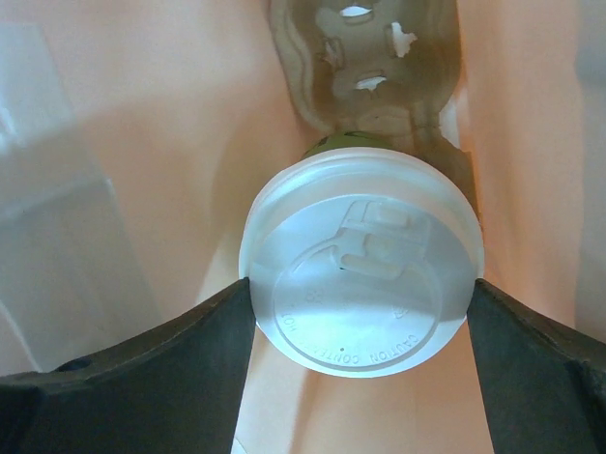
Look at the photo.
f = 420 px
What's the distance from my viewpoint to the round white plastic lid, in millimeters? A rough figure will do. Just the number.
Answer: 126
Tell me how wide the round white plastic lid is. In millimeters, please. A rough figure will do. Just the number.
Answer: 76
